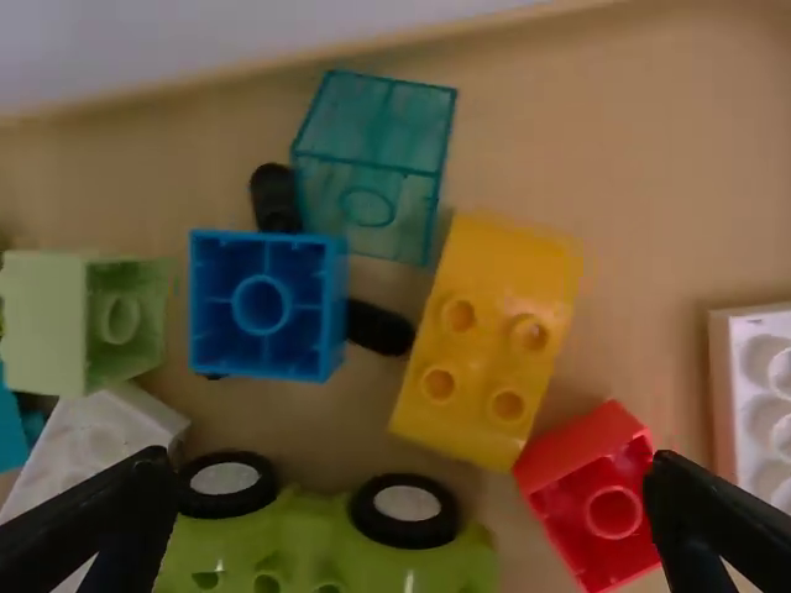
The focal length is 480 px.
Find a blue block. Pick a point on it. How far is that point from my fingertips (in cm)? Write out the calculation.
Where the fingertips would meet: at (408, 476), depth: about 9.5 cm
Blue block: at (268, 305), depth: about 11.2 cm
Forward = object depth - fingertip depth = 11.2 - 9.5 = 1.7 cm
Right of the fingertips: about -3.2 cm
Down from the fingertips: about -3.3 cm
Straight-line distance = sqrt(forward^2 + right^2 + down^2) = sqrt(1.7^2 + (-3.2)^2 + (-3.3)^2) = 4.9 cm
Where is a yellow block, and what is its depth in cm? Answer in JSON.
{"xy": [491, 340], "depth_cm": 11.0}
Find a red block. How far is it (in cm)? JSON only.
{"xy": [592, 496], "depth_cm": 11.0}
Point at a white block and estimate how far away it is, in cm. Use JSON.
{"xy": [757, 395], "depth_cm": 11.6}
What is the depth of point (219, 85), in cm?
12.5
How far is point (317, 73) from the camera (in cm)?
12.2
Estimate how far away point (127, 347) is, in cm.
12.7
